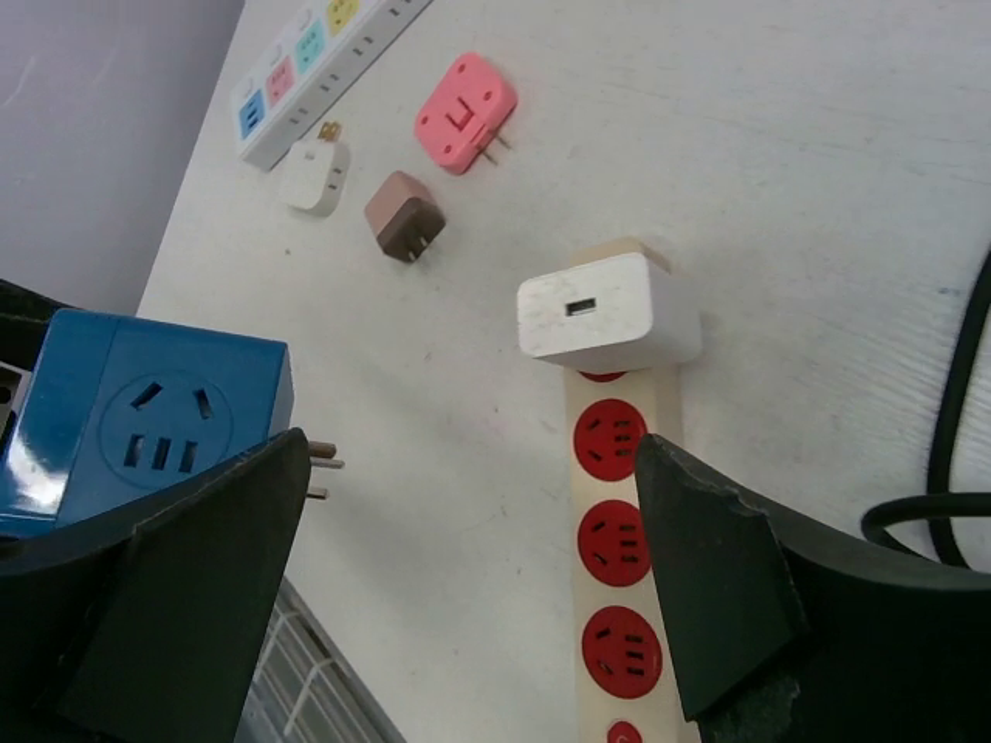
Operator: Would moving the gripper right in the camera's view bring it closer to the white charger?
Robot: Yes.
Operator: In 'from the camera, the brown adapter at (406, 215) is on the ___ of the white charger', which option is incorrect, left or right?
Robot: Right.
Operator: If the white charger and the brown adapter at (406, 215) were towed in a line straight toward the camera, would the white charger be in front?
Robot: Yes.
